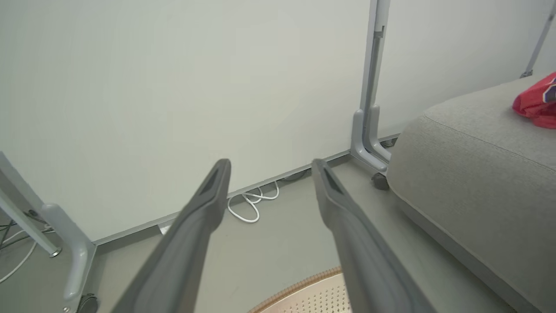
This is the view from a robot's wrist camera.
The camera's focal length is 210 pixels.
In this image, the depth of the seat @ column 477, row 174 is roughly 37.6 centimeters.
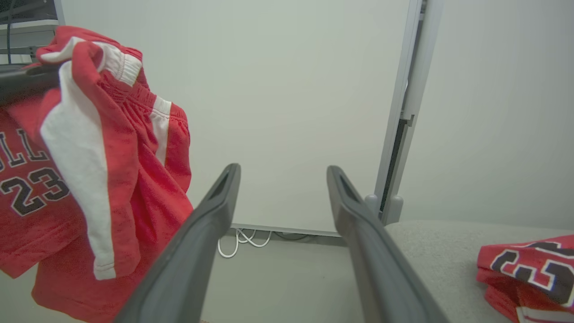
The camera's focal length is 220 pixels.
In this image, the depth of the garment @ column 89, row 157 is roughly 13.3 centimeters.
